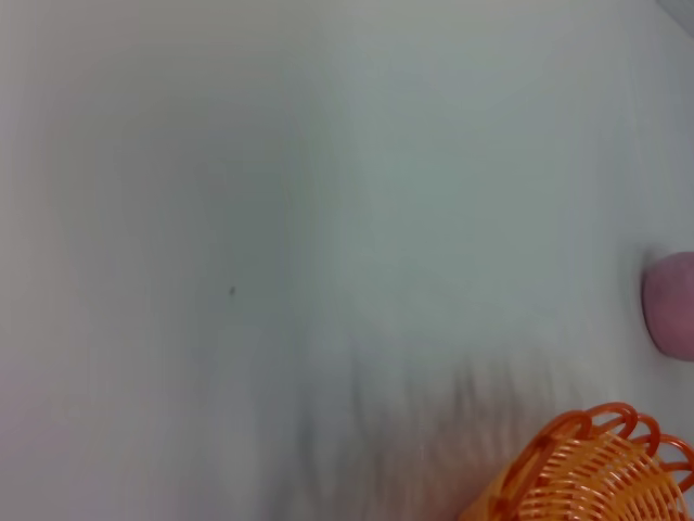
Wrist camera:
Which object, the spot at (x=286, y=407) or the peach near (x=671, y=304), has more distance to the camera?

The peach near (x=671, y=304).

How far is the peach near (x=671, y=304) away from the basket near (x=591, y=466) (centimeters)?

16.7 centimeters.

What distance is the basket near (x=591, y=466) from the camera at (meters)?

0.219 meters.

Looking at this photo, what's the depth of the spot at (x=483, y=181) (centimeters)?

28.5 centimeters.

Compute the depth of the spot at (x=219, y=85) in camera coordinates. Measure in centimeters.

19.2 centimeters.

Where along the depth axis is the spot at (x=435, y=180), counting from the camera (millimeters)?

259 millimeters.

